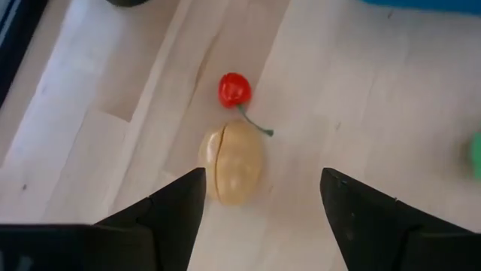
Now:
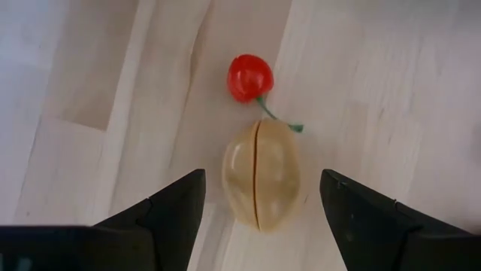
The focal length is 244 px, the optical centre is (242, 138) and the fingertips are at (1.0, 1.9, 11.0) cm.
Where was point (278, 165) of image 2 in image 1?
[239, 153]
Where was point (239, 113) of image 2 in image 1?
[224, 116]
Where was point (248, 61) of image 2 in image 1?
[232, 77]
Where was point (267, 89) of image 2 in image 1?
[246, 99]
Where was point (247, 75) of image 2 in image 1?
[230, 88]
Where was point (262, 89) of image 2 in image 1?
[242, 99]
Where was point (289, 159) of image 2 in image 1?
[249, 150]
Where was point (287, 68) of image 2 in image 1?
[268, 83]
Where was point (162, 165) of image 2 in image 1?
[164, 152]
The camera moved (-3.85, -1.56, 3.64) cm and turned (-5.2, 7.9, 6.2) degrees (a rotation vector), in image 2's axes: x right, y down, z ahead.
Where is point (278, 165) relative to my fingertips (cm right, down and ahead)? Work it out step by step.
In image 1: (239, 153)
Lens distortion: small
With the camera's turn undone = (239, 153) rotated by (5.2, -7.9, -6.2) degrees = (206, 133)
Shift in x = 206 - 278 = -72 px
Pixels from centre = 206 - 242 = -36 px
Depth = (focal length × move right - pixels from centre × move ahead) / shift = (244 × (-3.85) - (-36) × 3.64) / (-72) = (-939.4 - (-131.04)) / (-72) = -808.36 / (-72) = 11.2 cm
Right of the camera = (x - centre x) × depth / focal length = (278 - 242) × 11.2 / 244 = 1.7 cm
Down from the camera = (y - centre y) × depth / focal length = (165 - 138) × 11.2 / 244 = 1.2 cm
Offset = (right, down, depth) - fingertips = (1.7, 1.2, 11.2) - (1.0, 1.9, 11.0) = (0.7, -0.7, 0.2) cm
Between the fingers? yes
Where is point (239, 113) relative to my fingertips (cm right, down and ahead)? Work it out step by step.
In image 1: (224, 116)
Lens distortion: small
With the camera's turn undone = (224, 116) rotated by (5.2, -7.9, -6.2) degrees = (186, 97)
Shift in x = 186 - 239 = -53 px
Pixels from centre = 186 - 242 = -56 px
Depth = (focal length × move right - pixels from centre × move ahead) / shift = (244 × (-3.85) - (-56) × 3.64) / (-53) = (-939.4 - (-203.84)) / (-53) = -735.56 / (-53) = 13.9 cm
Right of the camera = (x - centre x) × depth / focal length = (239 - 242) × 13.9 / 244 = -0.2 cm
Down from the camera = (y - centre y) × depth / focal length = (113 - 138) × 13.9 / 244 = -1.4 cm
Offset = (right, down, depth) - fingertips = (-0.2, -1.4, 13.9) - (1.0, 1.9, 11.0) = (-1.2, -3.3, 2.9) cm
Between the fingers? no
